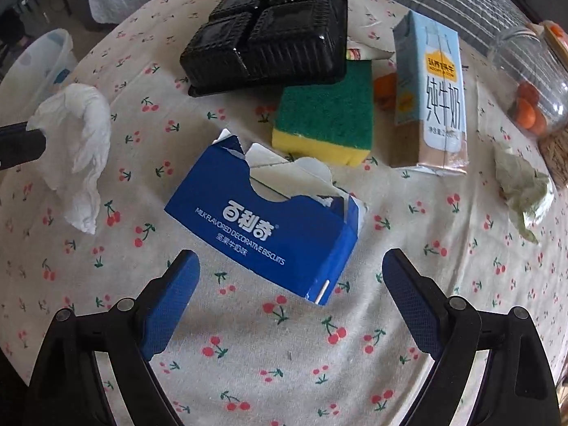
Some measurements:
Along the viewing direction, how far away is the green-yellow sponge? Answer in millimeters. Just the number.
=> 143
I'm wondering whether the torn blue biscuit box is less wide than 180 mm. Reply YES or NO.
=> YES.
